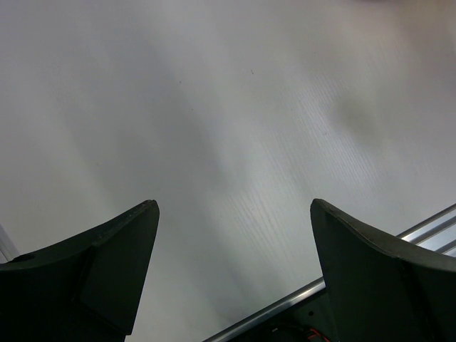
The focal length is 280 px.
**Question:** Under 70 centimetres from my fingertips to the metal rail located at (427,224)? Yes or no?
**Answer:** yes

